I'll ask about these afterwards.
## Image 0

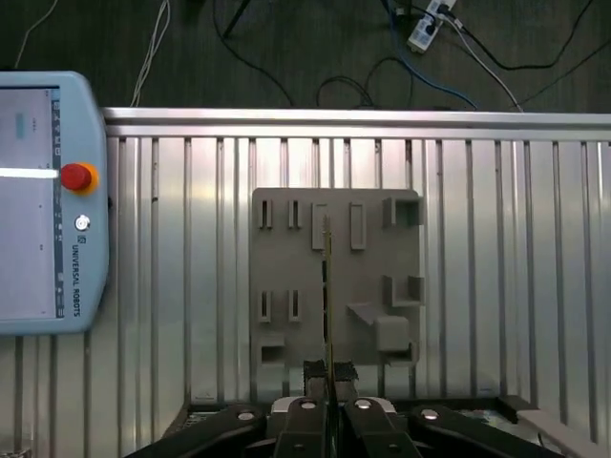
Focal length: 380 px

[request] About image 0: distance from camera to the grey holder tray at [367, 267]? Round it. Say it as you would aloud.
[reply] forty-seven centimetres
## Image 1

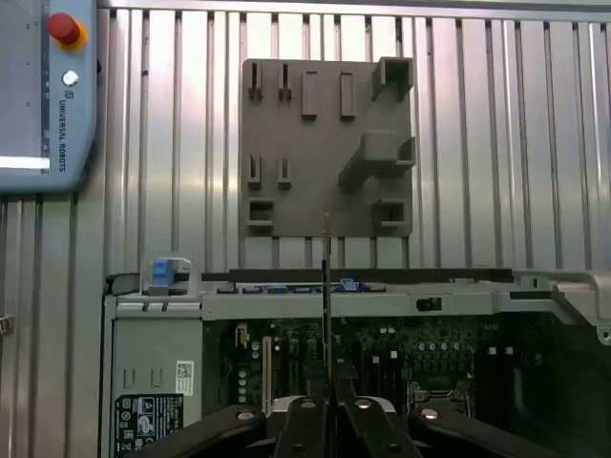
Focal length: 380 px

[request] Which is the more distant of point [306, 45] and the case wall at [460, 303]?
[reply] point [306, 45]
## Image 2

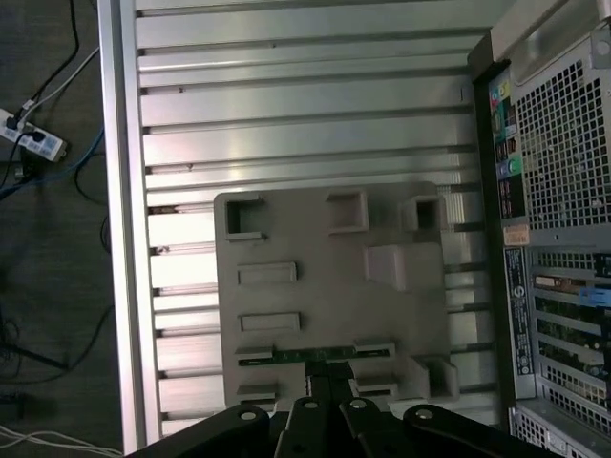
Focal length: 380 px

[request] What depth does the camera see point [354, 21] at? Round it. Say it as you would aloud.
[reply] thirty-eight centimetres
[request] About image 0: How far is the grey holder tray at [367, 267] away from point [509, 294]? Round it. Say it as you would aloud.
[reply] nineteen centimetres
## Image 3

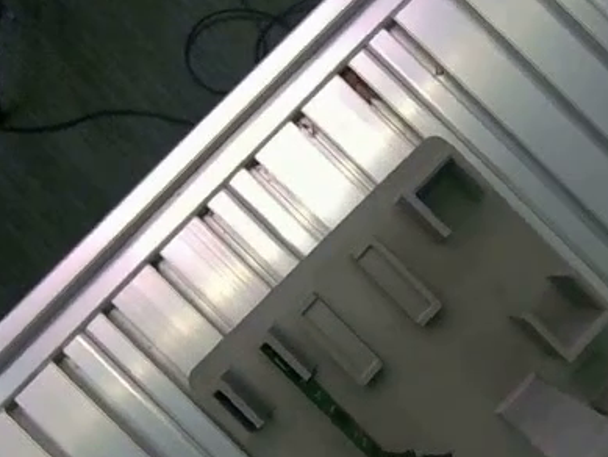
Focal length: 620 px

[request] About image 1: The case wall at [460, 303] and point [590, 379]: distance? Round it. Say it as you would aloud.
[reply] sixteen centimetres
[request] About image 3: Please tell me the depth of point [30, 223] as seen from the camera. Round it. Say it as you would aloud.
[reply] one hundred twenty-five centimetres
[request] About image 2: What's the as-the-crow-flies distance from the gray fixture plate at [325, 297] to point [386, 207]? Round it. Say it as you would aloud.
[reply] ten centimetres
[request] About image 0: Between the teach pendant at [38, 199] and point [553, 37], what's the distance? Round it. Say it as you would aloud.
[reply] one hundred seventy-three centimetres
